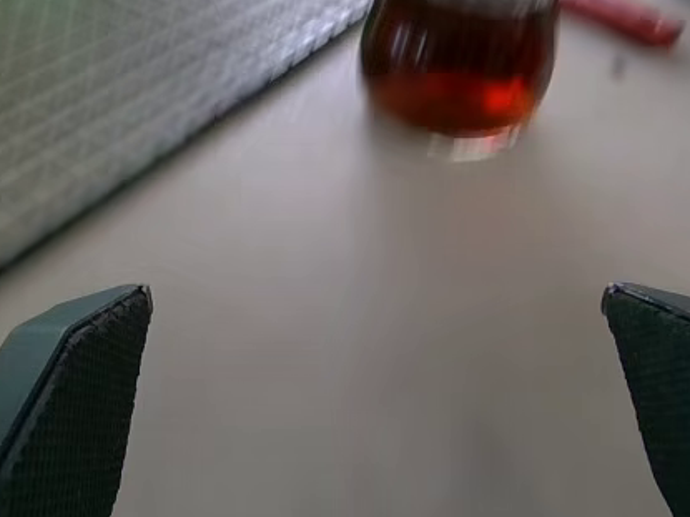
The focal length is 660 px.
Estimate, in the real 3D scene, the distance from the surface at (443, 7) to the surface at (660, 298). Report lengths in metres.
0.117

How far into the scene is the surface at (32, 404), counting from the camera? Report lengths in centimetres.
6.4

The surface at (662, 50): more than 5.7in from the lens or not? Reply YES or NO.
YES

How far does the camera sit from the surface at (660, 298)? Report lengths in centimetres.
9.2

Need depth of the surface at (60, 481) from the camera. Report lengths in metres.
0.067

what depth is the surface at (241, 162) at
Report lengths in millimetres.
184

